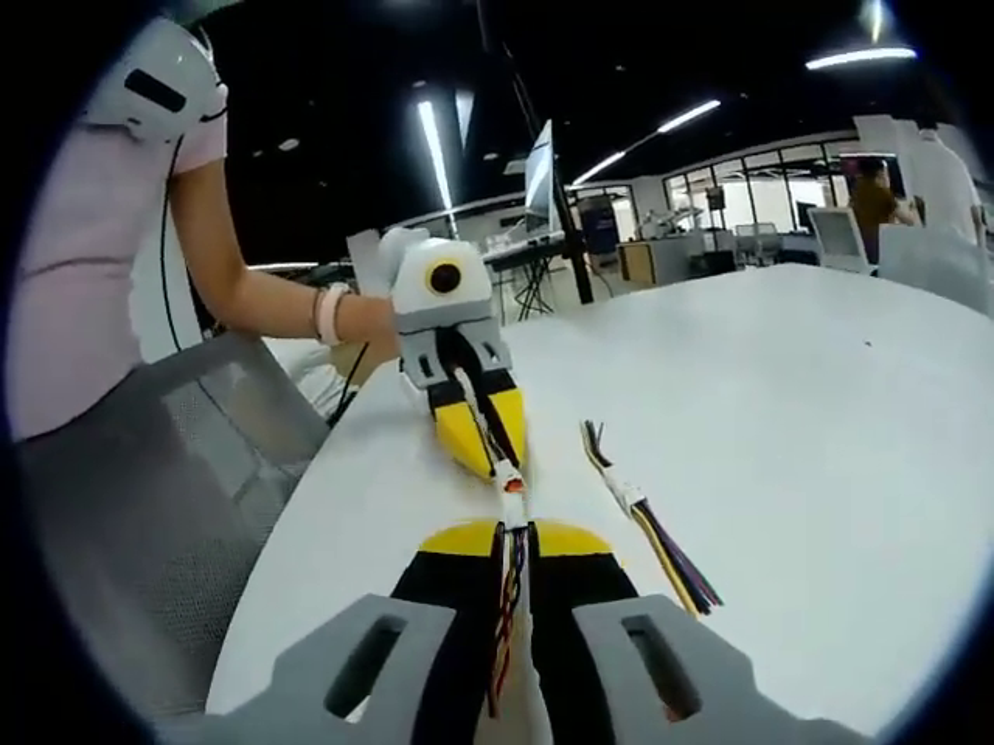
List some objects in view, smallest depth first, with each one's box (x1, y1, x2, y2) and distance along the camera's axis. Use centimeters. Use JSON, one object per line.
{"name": "white bracelet", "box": [318, 282, 351, 346], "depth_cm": 29.3}
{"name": "computer monitor", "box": [525, 120, 558, 234], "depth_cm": 64.7}
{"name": "white office chair", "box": [755, 224, 783, 265], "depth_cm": 333.5}

